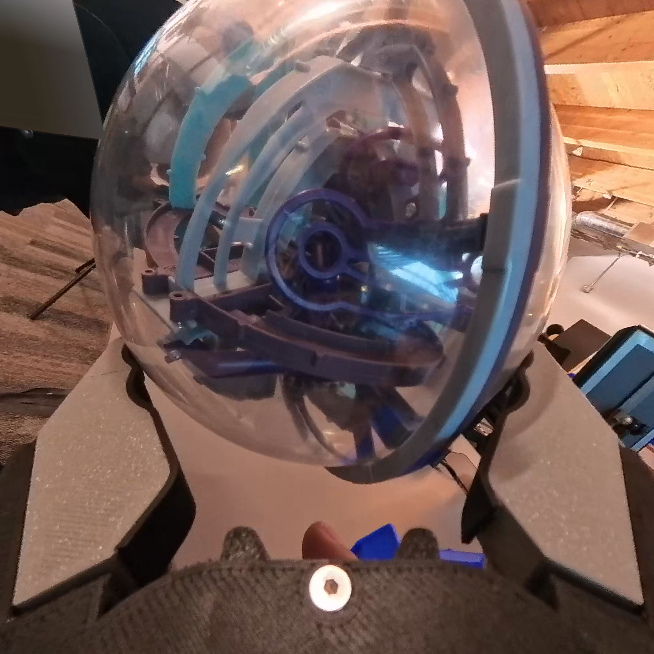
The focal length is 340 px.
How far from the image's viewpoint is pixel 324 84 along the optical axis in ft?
0.271

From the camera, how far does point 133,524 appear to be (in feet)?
0.194

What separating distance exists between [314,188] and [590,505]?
3.43 inches

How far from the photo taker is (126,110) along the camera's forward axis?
3.82 inches

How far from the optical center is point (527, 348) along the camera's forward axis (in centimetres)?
8.5

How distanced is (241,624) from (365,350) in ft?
0.179

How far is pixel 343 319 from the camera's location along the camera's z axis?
0.081 meters

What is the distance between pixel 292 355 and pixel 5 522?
2.41 inches

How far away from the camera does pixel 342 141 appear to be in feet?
0.267

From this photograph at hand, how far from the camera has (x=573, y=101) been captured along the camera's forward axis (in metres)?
4.485

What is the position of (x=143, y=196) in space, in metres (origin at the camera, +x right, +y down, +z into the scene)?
(-0.048, -0.034, 0.094)

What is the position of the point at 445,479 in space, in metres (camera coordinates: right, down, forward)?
(0.217, 0.279, 0.601)

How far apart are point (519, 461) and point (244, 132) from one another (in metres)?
0.097

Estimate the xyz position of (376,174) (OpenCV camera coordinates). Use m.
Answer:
(0.011, -0.034, 0.080)

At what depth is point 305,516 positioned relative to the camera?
37.5 cm

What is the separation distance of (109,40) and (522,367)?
217 millimetres

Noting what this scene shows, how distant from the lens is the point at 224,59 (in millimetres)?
88
